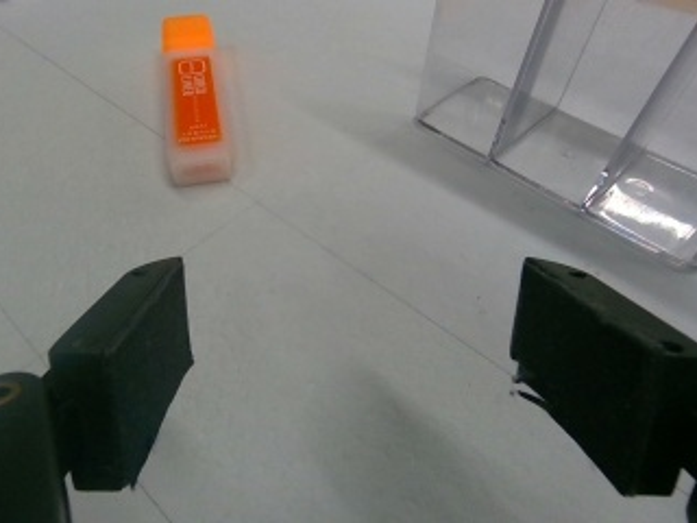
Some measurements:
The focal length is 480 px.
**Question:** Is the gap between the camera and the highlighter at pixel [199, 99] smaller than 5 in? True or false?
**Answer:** false

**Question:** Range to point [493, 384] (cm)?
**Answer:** 14.6 cm

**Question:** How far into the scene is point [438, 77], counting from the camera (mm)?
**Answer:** 207 mm

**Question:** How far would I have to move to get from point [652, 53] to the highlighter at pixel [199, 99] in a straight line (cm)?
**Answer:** 16.4 cm

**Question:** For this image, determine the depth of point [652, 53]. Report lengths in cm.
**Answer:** 15.1 cm

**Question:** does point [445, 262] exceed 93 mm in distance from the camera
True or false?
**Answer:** true

